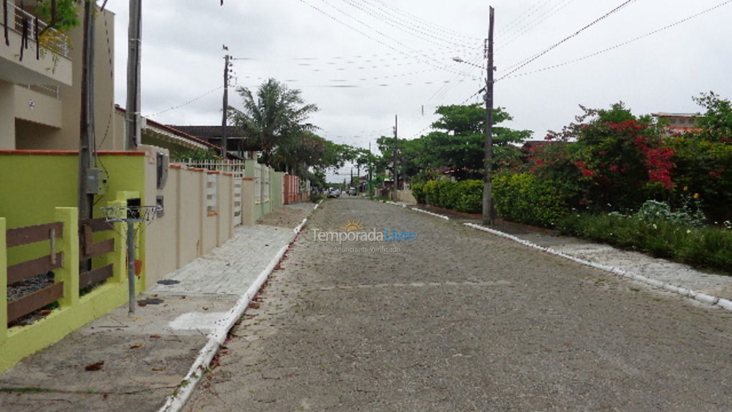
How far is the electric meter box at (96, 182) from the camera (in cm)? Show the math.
Opposite edges: (96, 167), (96, 194)
Physical span ≈ 34.7 cm
Span in the image = 194 - 167 = 27 px
Focal length ≈ 540 px
Depth = focal length × physical span / span in the image = 540 × 34.7 / 27 = 694.0 cm
